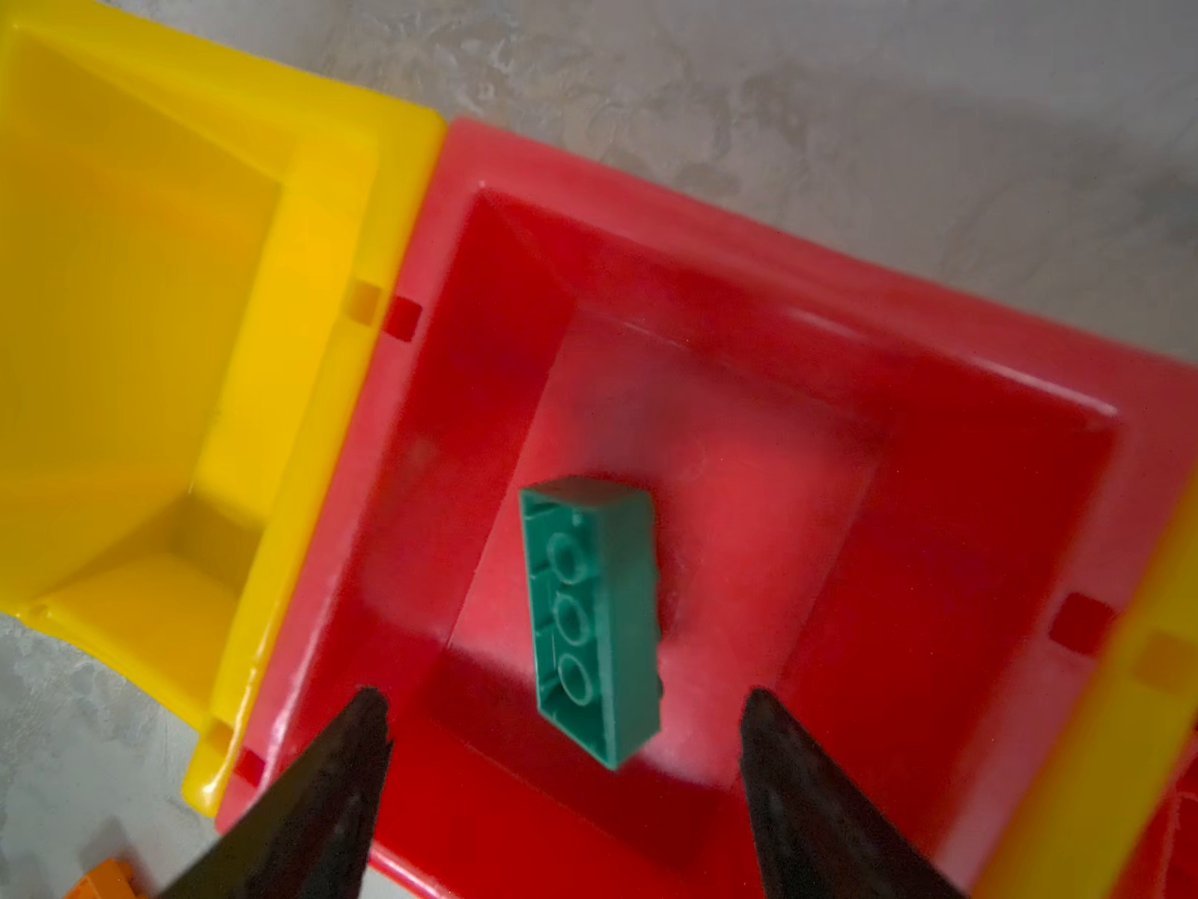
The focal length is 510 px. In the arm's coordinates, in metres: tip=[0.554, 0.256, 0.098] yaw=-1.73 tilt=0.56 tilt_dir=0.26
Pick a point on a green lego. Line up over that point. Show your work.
Green lego: at (593, 615)
Spot straight below the gripper: (592, 663)
Gap right in the picture ~ 0.000 m
Gap up in the picture ~ 0.011 m
Picture right, in the arm's axes = (cos(yaw), sin(yaw)) = (cos(-1.73), sin(-1.73)) = (-0.159, -0.987)
Picture up, in the arm's axes = (-sin(yaw), cos(yaw)) = (0.987, -0.159)
Move = gap right * picture right + gap up * picture up = 0.000 * (-0.159, -0.987) + 0.011 * (0.987, -0.159) = (0.011, -0.002) m
Goal = tip + move = (0.554, 0.256) + (0.011, -0.002) = (0.565, 0.254) m
Distance to move = sqrt(0.011**2 + (-0.002)**2) = 0.011 m
Lined up to begin with (within 0.02 m)? 0.011 < 0.02, so yes
